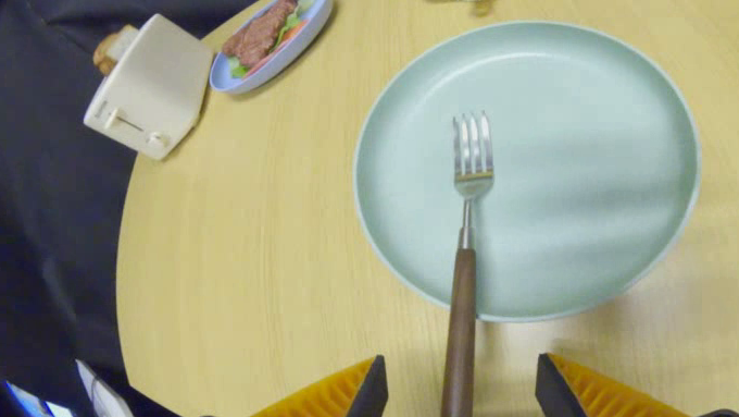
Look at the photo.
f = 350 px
Input: For the spot at (184, 294) and the spot at (336, 350), how much farther from the camera is the first? A rough figure will do. Don't use digits.
Output: One hundred twenty-two millimetres.
Input: Compared with the spot at (499, 45), is the spot at (704, 290) closer to the camera?
Output: Yes.
Input: Which is farther out, the spot at (470, 98) or the spot at (730, 198)?
Output: The spot at (470, 98).
Input: How far is the spot at (324, 253) from where the picture was taken? A rough figure will do. Don't use digits.
Output: Two hundred fifty-three millimetres.
Input: Any idea how far the spot at (499, 45) is from the spot at (324, 253)? A rough figure will do. Don't use digits.
Output: Two hundred thirteen millimetres.
